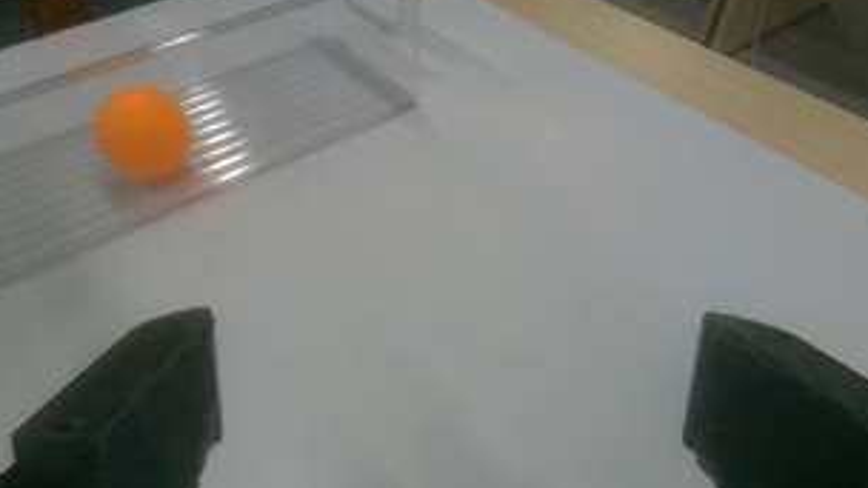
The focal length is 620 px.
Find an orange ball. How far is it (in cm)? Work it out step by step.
Location: (141, 129)
Endpoints: (95, 132), (189, 132)
Apparent size = 189 - 95 = 94 px
Real size ≈ 3.6 cm
Depth = focal length * real size / apparent size = 620 * 3.6 / 94 = 23.7 cm
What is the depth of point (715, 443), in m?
0.089
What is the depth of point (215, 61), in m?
0.246
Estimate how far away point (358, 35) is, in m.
0.276
